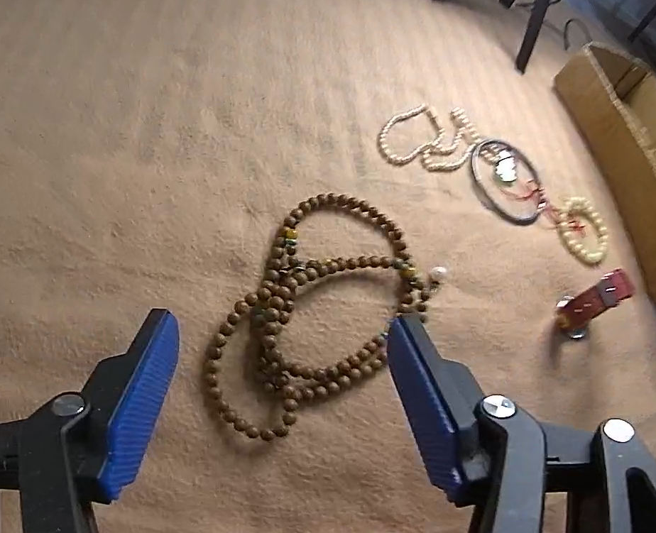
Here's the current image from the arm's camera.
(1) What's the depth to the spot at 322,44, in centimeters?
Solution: 30.2 cm, roughly.
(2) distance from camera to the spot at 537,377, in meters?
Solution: About 0.254 m from the camera.
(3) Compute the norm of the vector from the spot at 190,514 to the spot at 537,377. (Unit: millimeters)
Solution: Looks like 215 mm.
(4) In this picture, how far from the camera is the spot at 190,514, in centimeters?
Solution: Around 17.2 cm.
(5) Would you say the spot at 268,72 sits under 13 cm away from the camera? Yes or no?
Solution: No
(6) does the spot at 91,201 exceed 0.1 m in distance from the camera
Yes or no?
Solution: Yes
